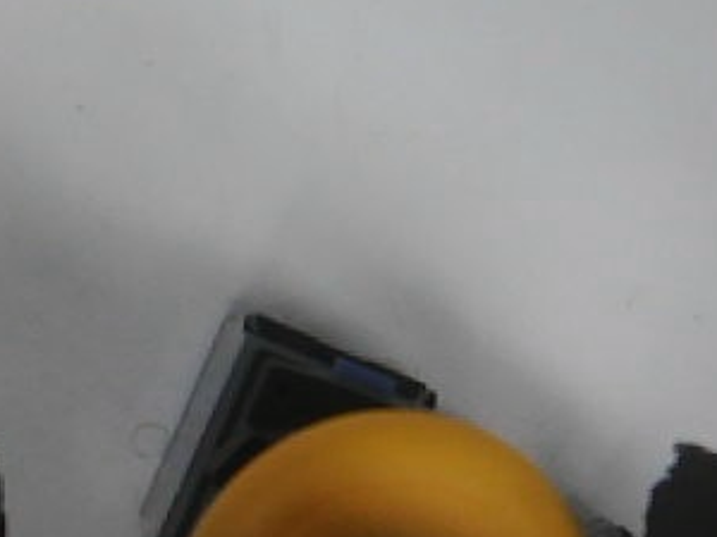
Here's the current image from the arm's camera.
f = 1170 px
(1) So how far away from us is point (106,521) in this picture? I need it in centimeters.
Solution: The photo places point (106,521) at a depth of 17.1 centimeters.
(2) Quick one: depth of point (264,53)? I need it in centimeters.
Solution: Point (264,53) lies at roughly 17.2 centimeters from the camera.
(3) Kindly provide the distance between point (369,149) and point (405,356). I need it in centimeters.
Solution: The actual distance between point (369,149) and point (405,356) is close to 3.2 centimeters.
